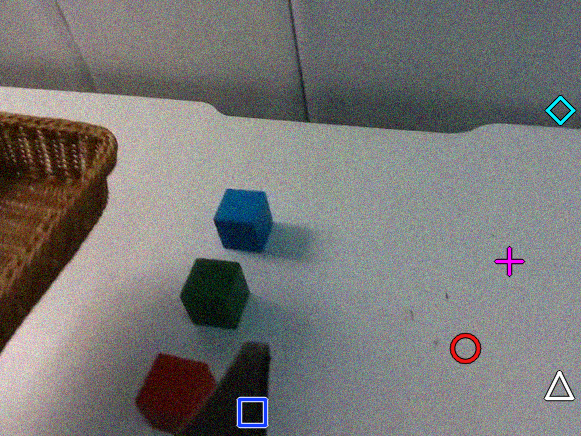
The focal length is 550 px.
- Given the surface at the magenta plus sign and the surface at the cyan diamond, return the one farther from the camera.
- The surface at the cyan diamond.
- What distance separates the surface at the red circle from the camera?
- 52.7 cm.
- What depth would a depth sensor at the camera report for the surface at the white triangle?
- 49.0 cm.
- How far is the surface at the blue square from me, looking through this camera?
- 8.9 cm.
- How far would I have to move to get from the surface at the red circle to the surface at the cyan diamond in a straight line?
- 40.2 cm.
